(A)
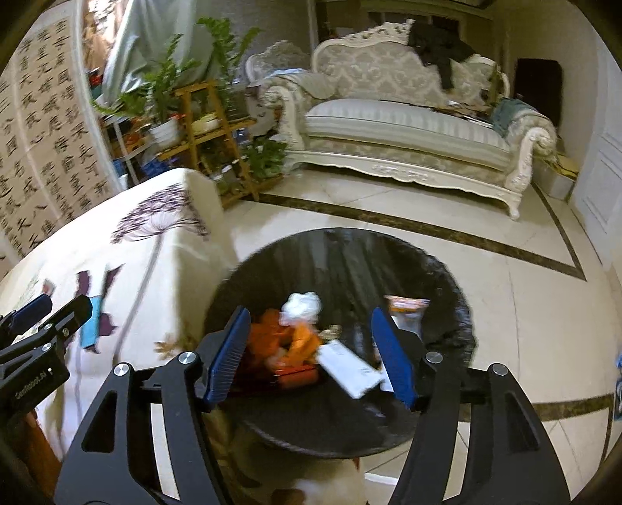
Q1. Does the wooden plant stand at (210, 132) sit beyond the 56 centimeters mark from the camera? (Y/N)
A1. Y.

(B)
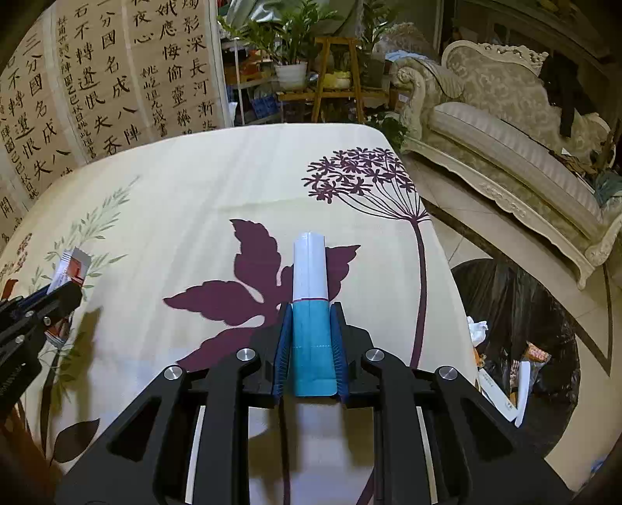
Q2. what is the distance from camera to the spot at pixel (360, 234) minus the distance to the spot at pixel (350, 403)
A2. 10.4 centimeters.

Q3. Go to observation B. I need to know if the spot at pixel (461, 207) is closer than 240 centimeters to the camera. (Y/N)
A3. Y.

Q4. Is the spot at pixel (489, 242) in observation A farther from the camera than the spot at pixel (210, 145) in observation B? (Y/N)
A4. Y.

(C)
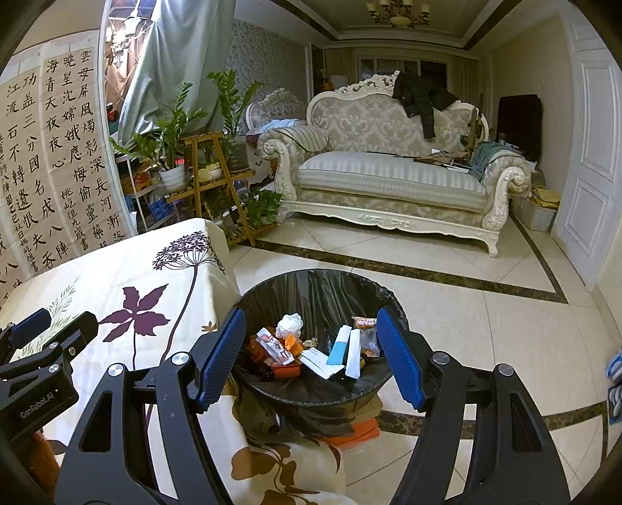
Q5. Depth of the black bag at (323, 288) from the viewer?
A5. 43.9 centimeters.

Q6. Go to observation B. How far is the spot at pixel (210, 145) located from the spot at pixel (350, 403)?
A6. 32.2 centimeters.

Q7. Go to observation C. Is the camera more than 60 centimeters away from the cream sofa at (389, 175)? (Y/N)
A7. Y.

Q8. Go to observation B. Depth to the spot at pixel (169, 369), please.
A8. 6.4 centimeters.

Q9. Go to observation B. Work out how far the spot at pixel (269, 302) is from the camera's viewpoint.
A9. 13.8 centimeters.

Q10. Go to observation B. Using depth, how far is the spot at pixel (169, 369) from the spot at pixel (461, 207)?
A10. 145.3 centimeters.

